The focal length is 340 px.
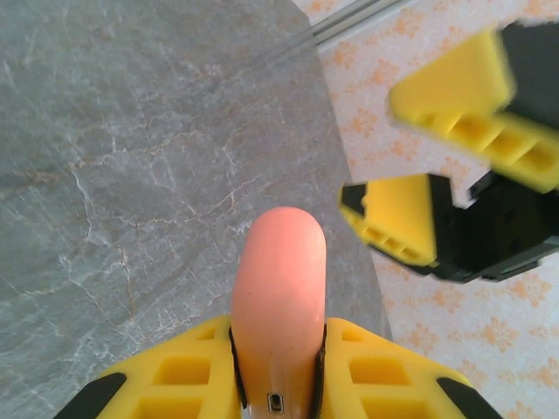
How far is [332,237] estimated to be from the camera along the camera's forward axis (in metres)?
0.478

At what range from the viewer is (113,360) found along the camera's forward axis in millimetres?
185

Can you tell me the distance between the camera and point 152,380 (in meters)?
0.063

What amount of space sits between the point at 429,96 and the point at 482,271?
0.109 m

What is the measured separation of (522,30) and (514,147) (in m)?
0.042

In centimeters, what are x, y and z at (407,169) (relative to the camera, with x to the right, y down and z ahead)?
(24.4, -7.5, 63.2)

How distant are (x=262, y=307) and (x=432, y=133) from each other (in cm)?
9.4

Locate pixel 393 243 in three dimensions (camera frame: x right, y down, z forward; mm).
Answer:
(69, 19, 201)

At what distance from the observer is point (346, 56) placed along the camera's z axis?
0.676 m

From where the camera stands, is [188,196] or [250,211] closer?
[188,196]

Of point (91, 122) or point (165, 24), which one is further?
point (165, 24)

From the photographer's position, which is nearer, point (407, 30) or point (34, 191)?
point (34, 191)

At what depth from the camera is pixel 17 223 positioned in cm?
16.2

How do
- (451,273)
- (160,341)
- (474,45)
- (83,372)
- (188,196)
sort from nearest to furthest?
(474,45)
(83,372)
(451,273)
(160,341)
(188,196)

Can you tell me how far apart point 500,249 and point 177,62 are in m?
0.272

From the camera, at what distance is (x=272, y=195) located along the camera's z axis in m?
0.368

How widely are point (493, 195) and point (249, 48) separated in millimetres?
326

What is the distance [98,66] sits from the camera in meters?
0.222

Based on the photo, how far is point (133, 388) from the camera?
6.0cm

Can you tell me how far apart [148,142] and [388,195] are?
166mm

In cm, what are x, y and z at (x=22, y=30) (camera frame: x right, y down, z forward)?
(-13.8, -9.9, 18.6)

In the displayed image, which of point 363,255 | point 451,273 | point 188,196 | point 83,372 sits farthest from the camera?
point 363,255

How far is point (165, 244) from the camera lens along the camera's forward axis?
0.233m
